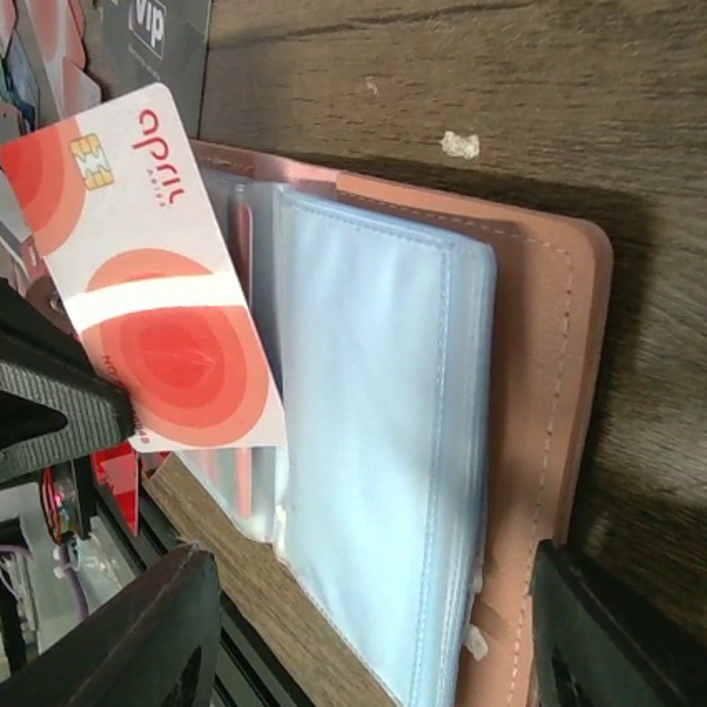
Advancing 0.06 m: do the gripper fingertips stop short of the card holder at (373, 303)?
no
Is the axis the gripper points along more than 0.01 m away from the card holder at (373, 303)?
yes
